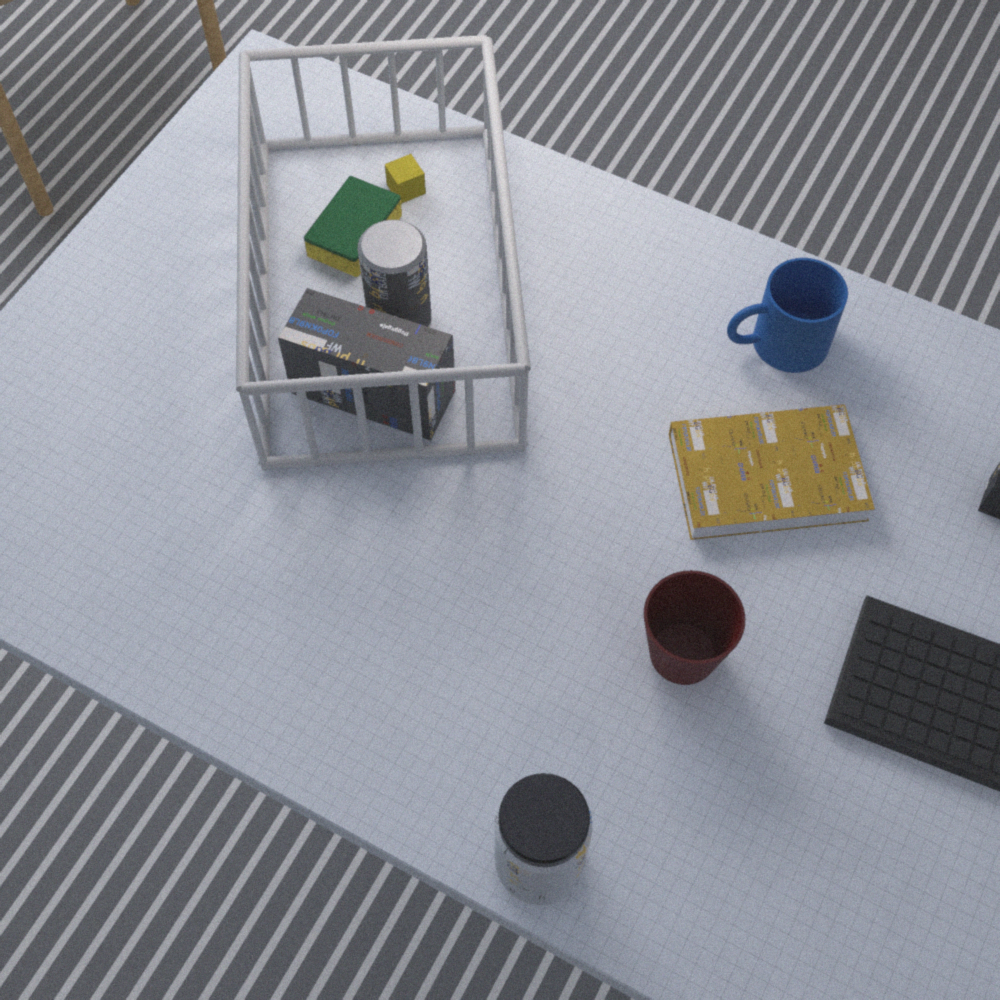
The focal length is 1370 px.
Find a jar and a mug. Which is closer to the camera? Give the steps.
Jar: pixel (542, 838), depth ~ 102.1 cm
Mug: pixel (798, 298), depth ~ 139.7 cm
Compare the depths: 102.1 < 139.7
Answer: jar
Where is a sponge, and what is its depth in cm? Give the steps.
Pixel: (349, 223)
Opposite edges: (326, 263), (380, 187)
Apparent size = sqrt((380 - 326)**2 + (263 - 187)**2) = 93 px
Actual size ~ 10.4 cm
Depth = focal length * actual size / apparent size = 1370 * 10.4 / 93 = 153.2 cm
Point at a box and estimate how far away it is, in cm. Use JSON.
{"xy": [367, 348], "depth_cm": 128.0}
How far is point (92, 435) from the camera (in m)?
1.345
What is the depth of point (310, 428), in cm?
126.8
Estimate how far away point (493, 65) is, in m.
1.396
